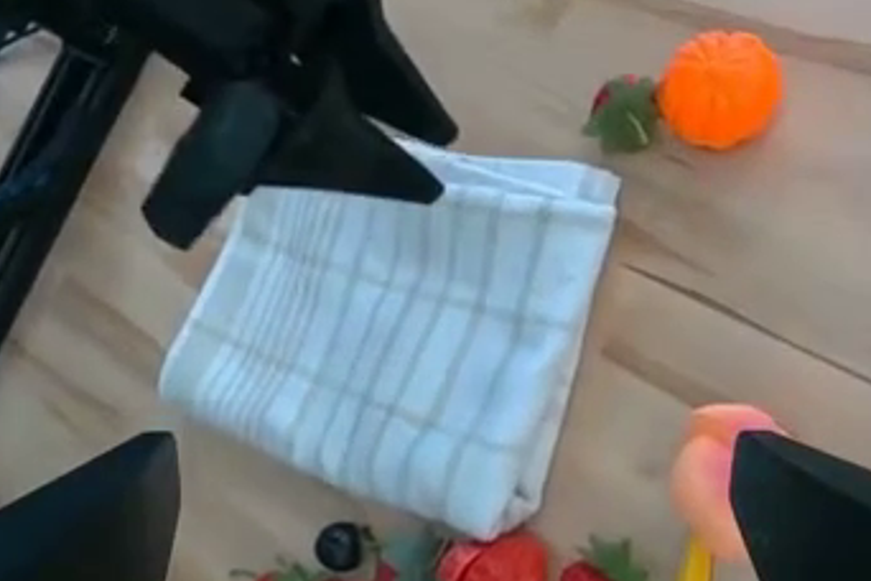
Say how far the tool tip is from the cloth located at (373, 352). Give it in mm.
324
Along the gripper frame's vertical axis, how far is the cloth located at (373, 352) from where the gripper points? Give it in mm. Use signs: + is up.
-110
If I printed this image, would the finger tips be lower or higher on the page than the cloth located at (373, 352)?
lower
